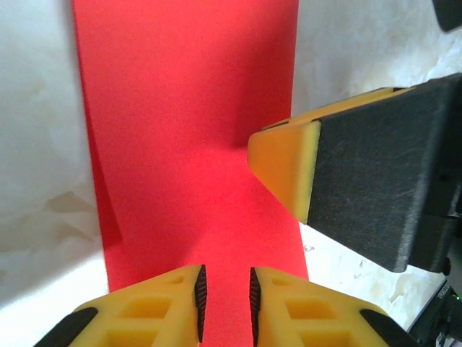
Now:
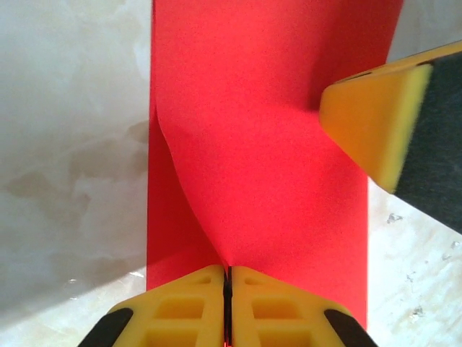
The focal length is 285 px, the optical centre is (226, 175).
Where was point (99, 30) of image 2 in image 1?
[13, 117]
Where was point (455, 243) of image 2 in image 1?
[363, 262]
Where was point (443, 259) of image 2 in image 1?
[355, 277]
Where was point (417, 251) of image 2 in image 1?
[332, 274]
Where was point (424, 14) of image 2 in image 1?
[309, 83]
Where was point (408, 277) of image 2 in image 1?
hidden
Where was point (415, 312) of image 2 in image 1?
hidden
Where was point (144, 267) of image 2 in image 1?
hidden
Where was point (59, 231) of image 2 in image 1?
out of view
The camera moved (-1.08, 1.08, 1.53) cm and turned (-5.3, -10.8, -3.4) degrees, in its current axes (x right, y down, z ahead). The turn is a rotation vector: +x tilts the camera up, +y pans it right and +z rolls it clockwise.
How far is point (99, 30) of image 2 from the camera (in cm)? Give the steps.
In image 1: (13, 117)
Lens distortion: small
Corrected for the turn = (13, 117) rotated by (5.3, 10.8, 3.4) degrees = (87, 87)
Parallax in y = 87 - 30 = 57 px
Pixels from centre = 87 - 175 = -88 px
Depth = (focal length × move down - pixels from centre × move ahead) / parallax = (285 × 1.08 - (-88) × 1.53) / 57 = (307.8 - (-134.64)) / 57 = 442.44 / 57 = 7.8 cm
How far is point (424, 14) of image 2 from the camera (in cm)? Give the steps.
In image 1: (309, 83)
Lens distortion: small
Corrected for the turn = (309, 83) rotated by (5.3, 10.8, 3.4) degrees = (383, 51)
Parallax in x = 383 - 424 = -41 px
Pixels from centre = 383 - 226 = 157 px
Depth = (focal length × move right - pixels from centre × move ahead) / parallax = (285 × (-1.08) - 157 × 1.53) / (-41) = (-307.8 - 240.21) / (-41) = -548.01 / (-41) = 13.4 cm
